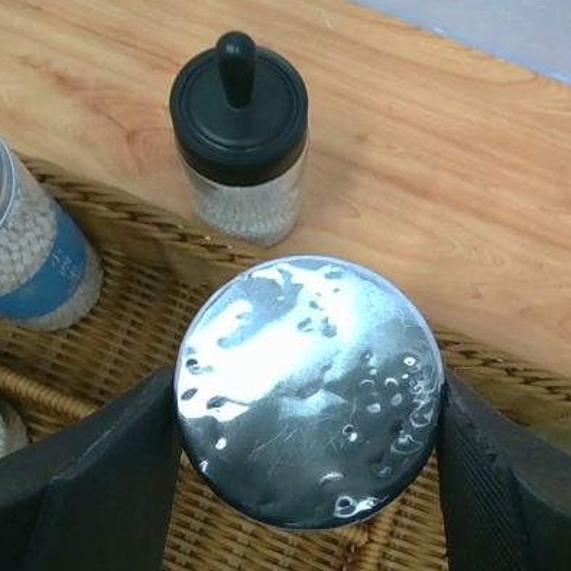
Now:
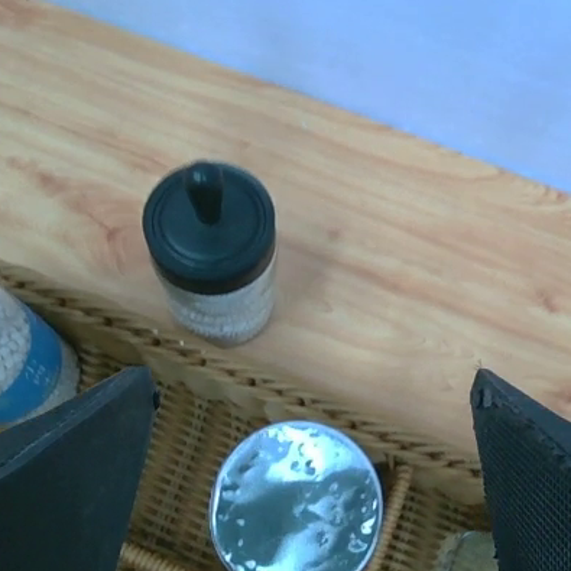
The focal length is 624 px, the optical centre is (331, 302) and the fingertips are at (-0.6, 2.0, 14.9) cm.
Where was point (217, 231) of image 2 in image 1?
[248, 114]
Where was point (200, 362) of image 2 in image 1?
[227, 257]
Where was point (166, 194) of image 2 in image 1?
[196, 73]
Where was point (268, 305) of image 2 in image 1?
[295, 207]
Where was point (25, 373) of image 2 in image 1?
[51, 261]
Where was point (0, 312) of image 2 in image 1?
[24, 197]
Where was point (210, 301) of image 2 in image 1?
[237, 194]
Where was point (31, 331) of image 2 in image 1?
[56, 218]
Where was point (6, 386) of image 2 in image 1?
[33, 272]
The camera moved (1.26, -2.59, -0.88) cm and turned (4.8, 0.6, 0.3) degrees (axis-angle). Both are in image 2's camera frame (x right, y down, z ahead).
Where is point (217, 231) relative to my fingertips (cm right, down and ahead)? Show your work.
Same point in image 1: (248, 114)
Lens distortion: small
With the camera's turn undone = (248, 114) rotated by (-4.8, -0.6, -0.3) degrees = (242, 170)
Parallax in y = 170 − 231 = -61 px
Pixels from centre = 170 − 302 = -132 px
Depth = (focal length × move down − pixels from centre × move ahead) ÷ parallax = (624 × (-2.59) − (-132) × (-0.88)) ÷ (-61) = (-1616.16 − 116.16) ÷ (-61) = -1732.32 ÷ (-61) = 28.4 cm
Right of the camera = (x − centre x) × depth ÷ focal length = (217 − 331) × 28.4 ÷ 624 = -5.2 cm
Down from the camera = (y − centre y) × depth ÷ focal length = (231 − 302) × 28.4 ÷ 624 = -3.2 cm
From the fingertips = (right, down, depth) − fingertips = (-5.2, -3.2, 28.4) − (-0.6, 2.0, 14.9) = (-4.6, -5.2, 13.5) cm
If I closed now, would that point be between the fingertips? no
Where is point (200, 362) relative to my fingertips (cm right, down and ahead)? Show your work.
Same point in image 1: (227, 257)
Lens distortion: small
With the camera's turn undone = (227, 257) rotated by (-4.8, -0.6, -0.3) degrees = (220, 310)
Parallax in y = 310 − 362 = -52 px
Pixels from centre = 310 − 302 = 8 px
Depth = (focal length × move down − pixels from centre × move ahead) ÷ parallax = (624 × (-2.59) − 8 × (-0.88)) ÷ (-52) = (-1616.16 − (-7.04)) ÷ (-52) = -1609.12 ÷ (-52) = 30.9 cm
Right of the camera = (x − centre x) × depth ÷ focal length = (200 − 331) × 30.9 ÷ 624 = -6.5 cm
Down from the camera = (y − centre y) × depth ÷ focal length = (362 − 302) × 30.9 ÷ 624 = 3.0 cm
From the fingertips = (right, down, depth) − fingertips = (-6.5, 3.0, 30.9) − (-0.6, 2.0, 14.9) = (-5.9, 1.0, 16.0) cm
If I closed now, would that point be between the fingertips? no
